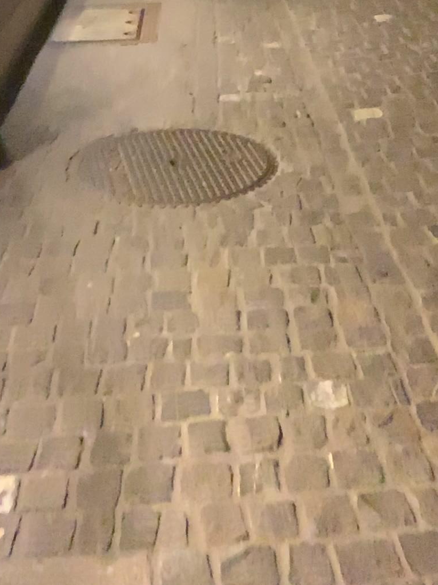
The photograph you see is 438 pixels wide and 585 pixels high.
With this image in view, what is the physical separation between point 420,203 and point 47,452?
1464mm

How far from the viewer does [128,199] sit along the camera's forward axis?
298 centimetres

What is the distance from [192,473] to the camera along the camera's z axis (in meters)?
1.92

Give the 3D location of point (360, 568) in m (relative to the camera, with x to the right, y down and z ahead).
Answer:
(0.25, 0.49, 1.68)

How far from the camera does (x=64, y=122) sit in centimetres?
362

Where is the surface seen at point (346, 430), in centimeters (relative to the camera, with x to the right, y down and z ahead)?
(28, 30, 199)

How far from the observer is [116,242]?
8.99ft

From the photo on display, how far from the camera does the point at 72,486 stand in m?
1.90

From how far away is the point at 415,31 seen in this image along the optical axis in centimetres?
447

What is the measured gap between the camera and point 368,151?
324 centimetres

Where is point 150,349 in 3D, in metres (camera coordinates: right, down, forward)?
(-0.17, 0.14, 2.29)

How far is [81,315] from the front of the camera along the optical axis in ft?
7.96

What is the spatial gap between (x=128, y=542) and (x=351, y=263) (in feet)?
3.68

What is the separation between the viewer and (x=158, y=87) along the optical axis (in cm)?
395
